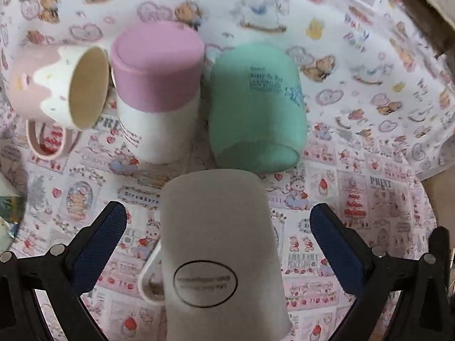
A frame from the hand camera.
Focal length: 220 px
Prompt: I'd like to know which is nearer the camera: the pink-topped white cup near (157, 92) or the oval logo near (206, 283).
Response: the oval logo

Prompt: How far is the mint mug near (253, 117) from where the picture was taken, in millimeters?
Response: 150 mm

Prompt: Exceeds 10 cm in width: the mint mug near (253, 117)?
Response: no

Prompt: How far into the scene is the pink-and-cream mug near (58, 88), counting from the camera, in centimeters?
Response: 13.8 cm

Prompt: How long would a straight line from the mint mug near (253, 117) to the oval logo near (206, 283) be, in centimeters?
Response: 11.0 cm

